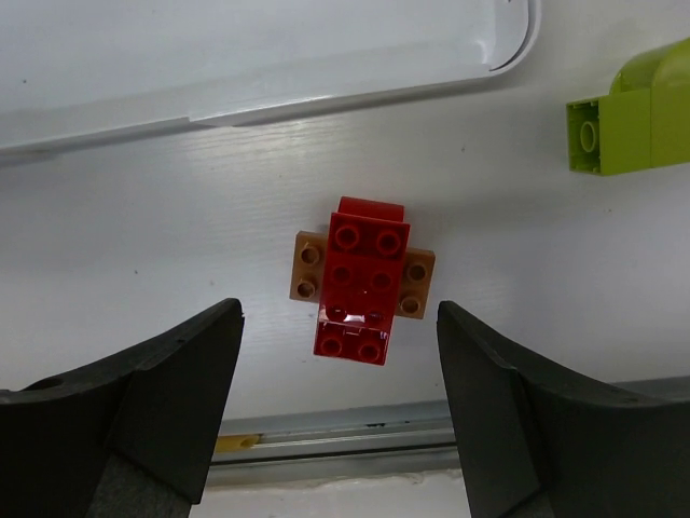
Should the gripper head left in the camera's view if it wants to get sideways closer to the lone brick at (x=632, y=113)?
Answer:
no
Should a stitched panorama frame go on the right or left edge to reveal more space on the side of the gripper opposite the lone brick at (x=632, y=113)?
Answer:
left
